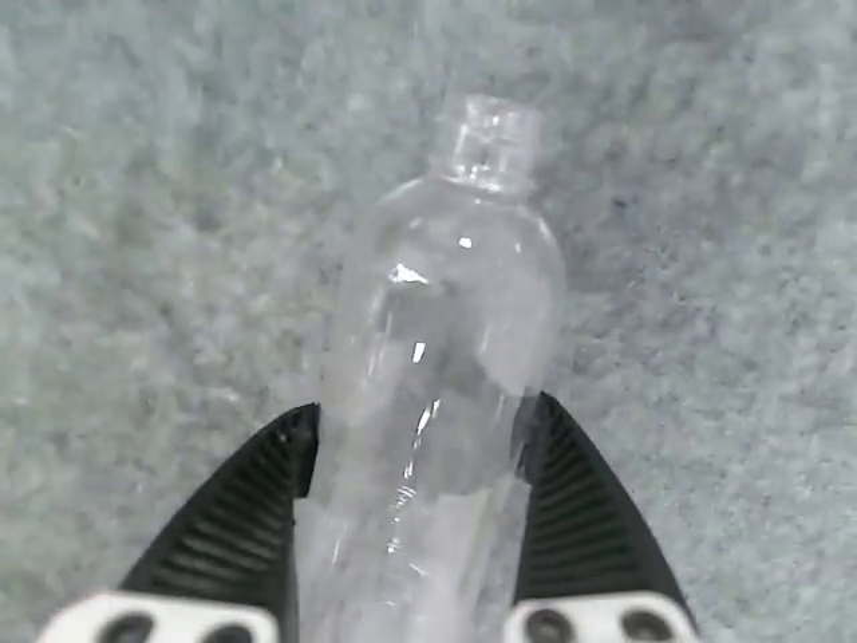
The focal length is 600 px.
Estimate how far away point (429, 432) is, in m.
0.14
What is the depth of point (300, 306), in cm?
13.4
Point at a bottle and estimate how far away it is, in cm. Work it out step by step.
Pixel: (453, 284)
Opposite edges: (329, 356), (529, 395)
Apparent size = √((529 − 329)² + (395 − 356)²) = 204 px
True size ≈ 4.6 cm
Distance = focal length × true size ÷ apparent size = 600 × 4.6 ÷ 204 = 13.5 cm
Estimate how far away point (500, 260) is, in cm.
12.9
